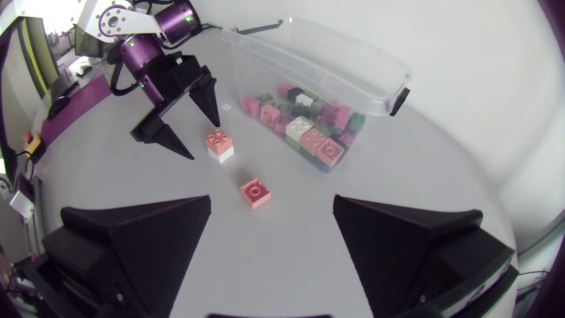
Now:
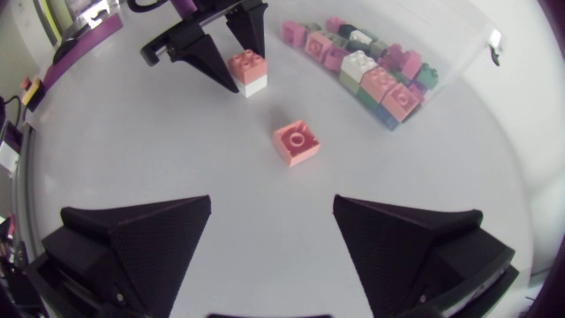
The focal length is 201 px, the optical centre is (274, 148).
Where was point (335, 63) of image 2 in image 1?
[282, 129]
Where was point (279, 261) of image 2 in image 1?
[252, 269]
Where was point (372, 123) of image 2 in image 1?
[312, 170]
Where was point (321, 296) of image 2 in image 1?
[285, 291]
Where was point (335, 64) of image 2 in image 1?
[282, 130]
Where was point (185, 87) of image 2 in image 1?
[176, 156]
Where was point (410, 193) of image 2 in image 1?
hidden
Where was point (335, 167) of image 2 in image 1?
[284, 206]
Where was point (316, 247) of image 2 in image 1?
[276, 259]
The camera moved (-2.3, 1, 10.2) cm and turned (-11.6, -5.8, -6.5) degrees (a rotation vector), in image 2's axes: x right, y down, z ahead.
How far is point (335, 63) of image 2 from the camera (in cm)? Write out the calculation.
In image 1: (282, 129)
Lens distortion: too large to triangulate
Estimated depth: about 24.1 cm
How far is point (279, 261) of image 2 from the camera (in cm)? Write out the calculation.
In image 1: (252, 269)
Lens distortion: too large to triangulate
Estimated depth: about 15.0 cm
